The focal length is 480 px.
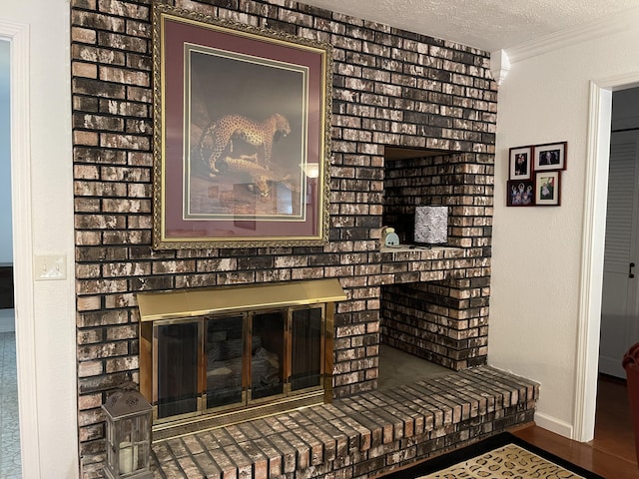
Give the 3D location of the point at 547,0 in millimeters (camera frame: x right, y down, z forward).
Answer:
(1164, -1220, 2451)

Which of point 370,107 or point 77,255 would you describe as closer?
point 77,255

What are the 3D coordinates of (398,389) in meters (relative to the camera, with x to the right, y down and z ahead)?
(0.49, 0.93, 2.98)

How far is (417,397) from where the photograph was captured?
2861mm

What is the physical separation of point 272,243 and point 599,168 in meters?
1.95

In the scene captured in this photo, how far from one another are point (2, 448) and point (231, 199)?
1.93 m

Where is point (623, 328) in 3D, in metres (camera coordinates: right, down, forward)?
(2.54, 0.75, 4.02)

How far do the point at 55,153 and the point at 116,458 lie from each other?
1321 mm

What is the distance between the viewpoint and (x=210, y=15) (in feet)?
7.55

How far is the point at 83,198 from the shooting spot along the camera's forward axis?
2086 millimetres

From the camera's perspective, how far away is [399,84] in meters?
2.93

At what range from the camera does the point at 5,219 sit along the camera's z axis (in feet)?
18.8

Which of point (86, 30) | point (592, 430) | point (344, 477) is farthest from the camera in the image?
point (592, 430)

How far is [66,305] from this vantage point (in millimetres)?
2170

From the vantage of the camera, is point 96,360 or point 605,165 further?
point 605,165

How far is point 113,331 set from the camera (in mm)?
2178

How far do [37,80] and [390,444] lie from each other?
2.45 m

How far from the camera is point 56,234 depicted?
83.7 inches

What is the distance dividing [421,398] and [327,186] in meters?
1.37

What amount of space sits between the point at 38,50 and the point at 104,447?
5.84 feet

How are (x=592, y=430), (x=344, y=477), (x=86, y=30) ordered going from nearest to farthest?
(x=86, y=30) → (x=344, y=477) → (x=592, y=430)

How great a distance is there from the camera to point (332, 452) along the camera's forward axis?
90.9 inches
